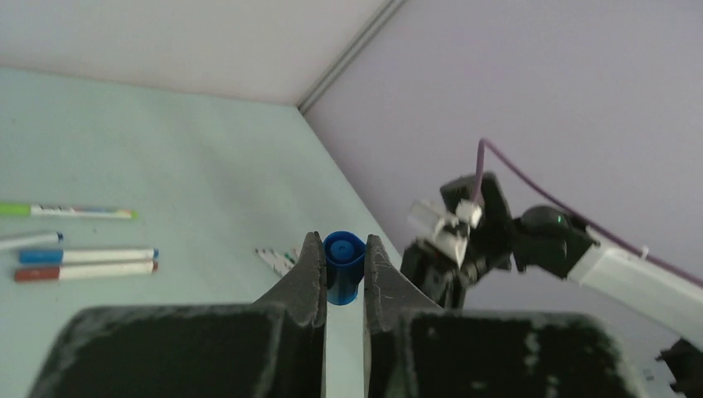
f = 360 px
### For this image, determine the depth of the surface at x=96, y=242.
Its depth is about 15.4 inches.

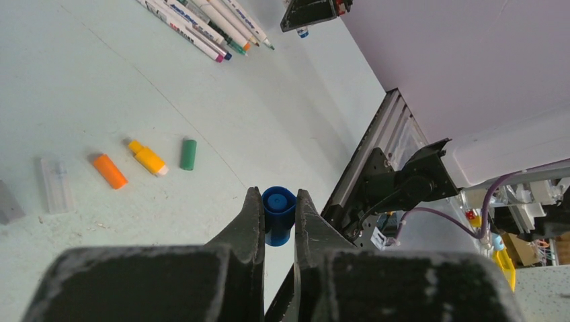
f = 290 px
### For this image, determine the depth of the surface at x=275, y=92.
Its depth is about 16.1 inches.

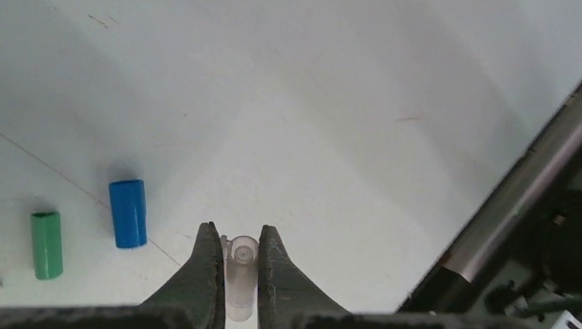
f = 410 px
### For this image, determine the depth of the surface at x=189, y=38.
Its depth is about 7.8 inches.

